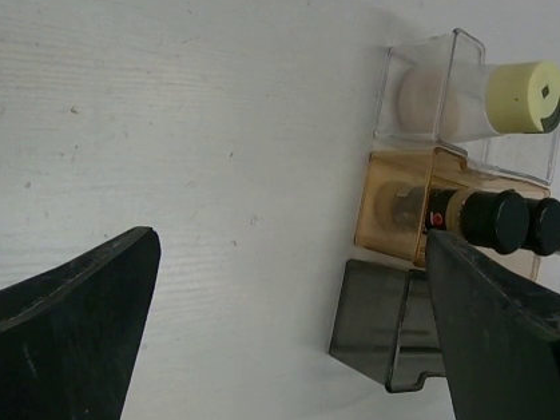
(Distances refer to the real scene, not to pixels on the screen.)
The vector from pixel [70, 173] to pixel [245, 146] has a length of 11 centimetres.
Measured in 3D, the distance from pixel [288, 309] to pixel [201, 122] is 14 centimetres.
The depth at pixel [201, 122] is 31 centimetres.
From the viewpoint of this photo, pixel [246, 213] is 34 centimetres away.
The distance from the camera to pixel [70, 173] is 27 centimetres.
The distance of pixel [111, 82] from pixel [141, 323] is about 18 centimetres.
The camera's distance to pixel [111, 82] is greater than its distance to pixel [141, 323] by 14 centimetres.
